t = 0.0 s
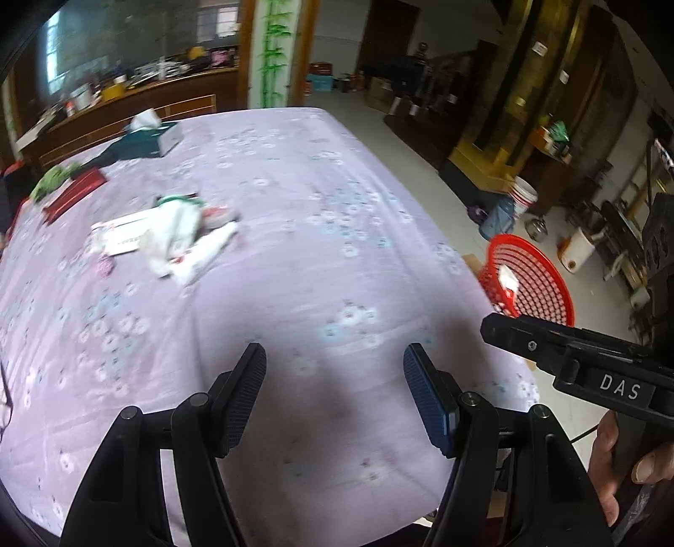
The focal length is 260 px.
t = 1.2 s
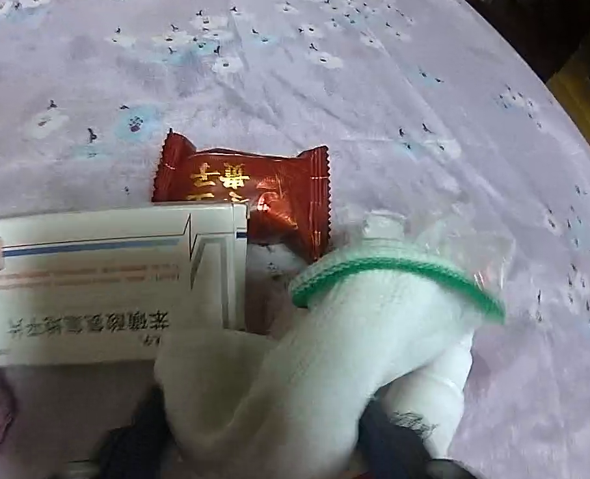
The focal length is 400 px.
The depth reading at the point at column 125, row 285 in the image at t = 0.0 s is 23.8cm.
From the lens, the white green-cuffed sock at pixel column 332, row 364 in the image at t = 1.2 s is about 8.3cm away.
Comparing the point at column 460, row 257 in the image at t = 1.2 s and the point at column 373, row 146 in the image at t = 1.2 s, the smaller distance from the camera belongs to the point at column 460, row 257 in the image at t = 1.2 s.
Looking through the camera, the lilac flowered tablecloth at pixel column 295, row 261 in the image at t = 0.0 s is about 29.9cm away.
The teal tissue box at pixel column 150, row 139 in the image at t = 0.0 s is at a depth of 36.9cm.
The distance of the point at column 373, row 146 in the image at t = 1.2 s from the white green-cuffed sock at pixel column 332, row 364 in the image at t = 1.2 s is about 16.0cm.
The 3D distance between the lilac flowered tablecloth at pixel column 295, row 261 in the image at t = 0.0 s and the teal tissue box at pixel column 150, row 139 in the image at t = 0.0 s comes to 43.1cm.
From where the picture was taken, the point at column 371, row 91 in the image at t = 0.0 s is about 298.6cm away.
